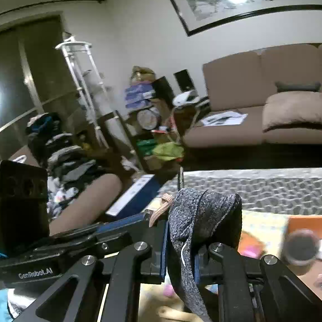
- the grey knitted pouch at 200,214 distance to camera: 9cm.
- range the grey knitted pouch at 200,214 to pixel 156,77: 216cm.
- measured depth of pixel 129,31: 180cm.
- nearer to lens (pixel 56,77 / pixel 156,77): Pixel 56,77.
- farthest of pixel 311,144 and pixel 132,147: Pixel 132,147.
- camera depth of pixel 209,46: 144cm.
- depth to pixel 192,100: 132cm.
